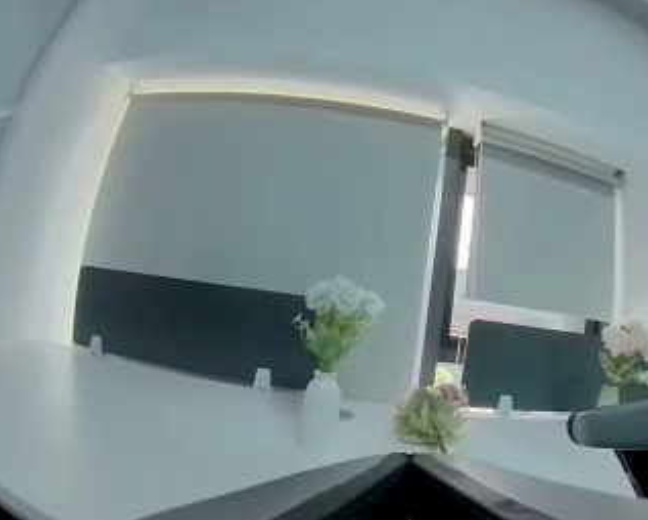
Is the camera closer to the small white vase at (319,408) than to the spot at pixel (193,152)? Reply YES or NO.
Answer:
YES
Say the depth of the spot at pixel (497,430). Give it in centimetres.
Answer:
Maybe 54.7 centimetres.
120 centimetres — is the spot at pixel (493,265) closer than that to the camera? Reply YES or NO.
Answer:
YES
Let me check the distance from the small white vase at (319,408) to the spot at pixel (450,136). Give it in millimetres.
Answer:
The distance is about 1093 millimetres.
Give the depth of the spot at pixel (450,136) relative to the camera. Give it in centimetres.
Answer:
111.2 centimetres from the camera.
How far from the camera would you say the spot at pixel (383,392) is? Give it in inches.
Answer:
Estimated at 34.6 inches.
